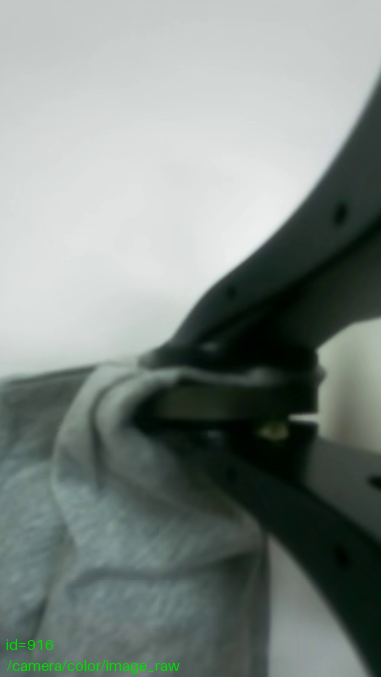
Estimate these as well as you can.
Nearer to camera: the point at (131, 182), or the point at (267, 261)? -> point at (267, 261)
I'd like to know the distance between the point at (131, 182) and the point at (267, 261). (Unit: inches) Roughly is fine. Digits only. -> 5
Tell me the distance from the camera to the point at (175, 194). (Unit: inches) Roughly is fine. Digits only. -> 7
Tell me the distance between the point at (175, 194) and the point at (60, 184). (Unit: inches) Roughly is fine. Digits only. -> 2
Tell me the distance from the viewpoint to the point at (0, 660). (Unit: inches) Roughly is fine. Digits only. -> 4
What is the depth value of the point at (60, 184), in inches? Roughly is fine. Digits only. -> 7
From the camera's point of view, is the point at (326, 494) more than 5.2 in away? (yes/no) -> No.
